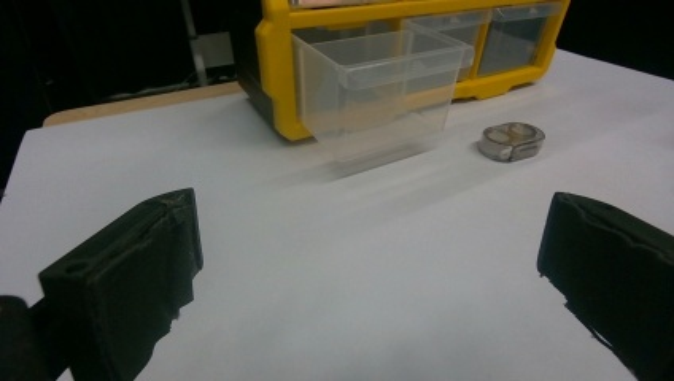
Q1. In terms of distance from the camera, does the spot at (143, 161) exceed the spot at (313, 230)?
A1. yes

Q2. The spot at (544, 150) is how far from the camera?
A2. approx. 34.9 cm

Q3. How far is it from the spot at (472, 29) over to the spot at (143, 161)?
A3. approx. 37.4 cm

Q4. The spot at (255, 224) vs the spot at (380, 16): is the first one nearer the camera?
A4. yes

Q5. Which is nearest the camera out of the spot at (472, 29) and the spot at (426, 332)?
A5. the spot at (426, 332)

Q6. How far from the spot at (380, 16) is the spot at (544, 150)?
A6. approx. 21.1 cm

Q7. distance from the spot at (255, 224) to the spot at (426, 332)?
A7. approx. 14.2 cm

